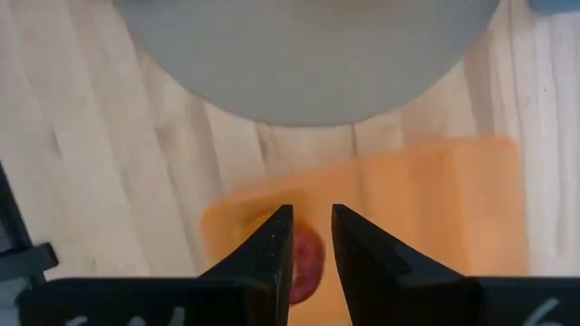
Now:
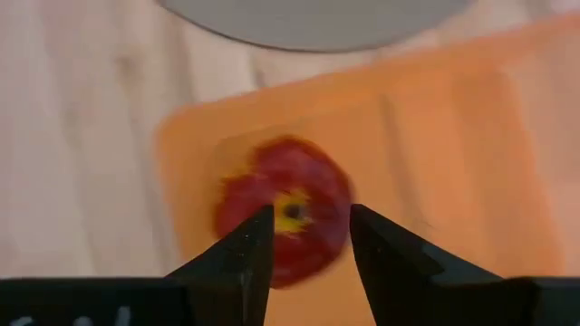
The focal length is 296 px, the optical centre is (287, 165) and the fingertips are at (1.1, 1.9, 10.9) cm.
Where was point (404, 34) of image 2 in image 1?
[371, 114]
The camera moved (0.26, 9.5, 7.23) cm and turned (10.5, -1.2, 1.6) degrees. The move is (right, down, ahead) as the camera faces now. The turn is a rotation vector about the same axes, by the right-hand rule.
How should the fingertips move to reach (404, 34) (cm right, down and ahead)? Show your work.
In image 1: (371, 114)
Lens distortion: small
Corrected for the turn = (371, 114) rotated by (-10.5, 1.2, -1.6) degrees = (376, 166)
Shift in y = 166 − 34 = 132 px
Pixels from centre = 166 − 165 = 1 px
Depth = (focal length × move down − pixels from centre × move ahead) ÷ shift = (296 × 9.5 − 1 × 7.23) ÷ 132 = (2812 − 7.23) ÷ 132 = 2804.77 ÷ 132 = 21.2 cm
Right of the camera ≈ 8.5 cm
Down from the camera ≈ -9.5 cm
Offset = (right, down, depth) − fingertips = (8.5, -9.5, 21.2) − (1.1, 1.9, 10.9) = (7.4, -11.4, 10.3) cm
Is that point where the fingertips would close? no
